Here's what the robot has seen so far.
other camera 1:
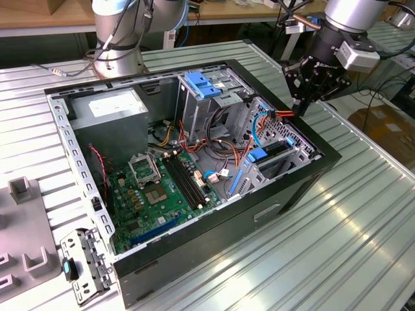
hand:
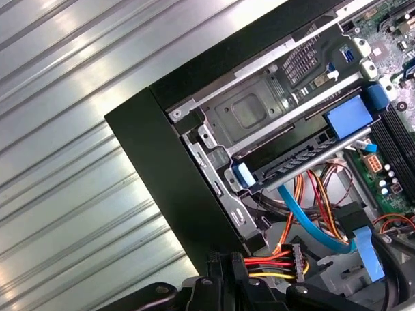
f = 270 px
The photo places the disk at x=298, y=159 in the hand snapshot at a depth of 194mm.
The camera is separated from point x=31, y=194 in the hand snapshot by 358mm.
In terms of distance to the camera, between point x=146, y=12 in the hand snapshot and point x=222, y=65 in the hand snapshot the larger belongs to point x=146, y=12 in the hand snapshot.
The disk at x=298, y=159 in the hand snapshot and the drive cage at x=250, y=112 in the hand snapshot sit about 158mm from each other.
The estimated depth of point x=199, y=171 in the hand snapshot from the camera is 178mm.
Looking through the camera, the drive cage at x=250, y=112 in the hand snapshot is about 340mm away.
